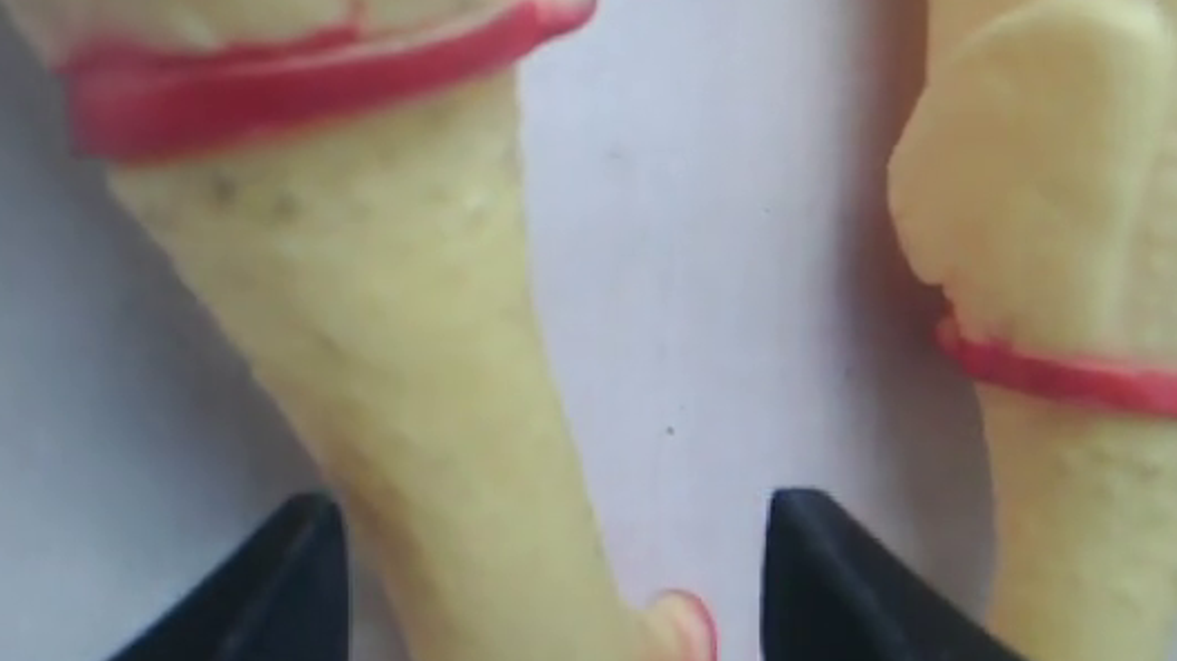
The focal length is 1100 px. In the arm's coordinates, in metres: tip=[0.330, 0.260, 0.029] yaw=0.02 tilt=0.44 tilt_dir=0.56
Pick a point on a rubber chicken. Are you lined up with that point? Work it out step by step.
Rubber chicken: at (1084, 168)
Where the gripper would land: (537, 554)
Offset right in the image ≈ 0.077 m
Offset up in the image ≈ 0.044 m
Image right, in the arm's axes = (cos(yaw), sin(yaw)) = (cos(0.02), sin(0.02)) = (1.000, 0.020)
Image up, in the arm's axes = (-sin(yaw), cos(yaw)) = (-0.020, 1.000)
Move = offset right × image right + offset up × image up = 0.077 × (1.000, 0.020) + 0.044 × (-0.020, 1.000) = (0.076, 0.046) m
Target = tip + move = (0.330, 0.260) + (0.076, 0.046) = (0.406, 0.306) m
Distance to move = √(0.076² + 0.046²) = 0.089 m
Lined up (within 0.02 m)? 0.089 ≥ 0.02, so no
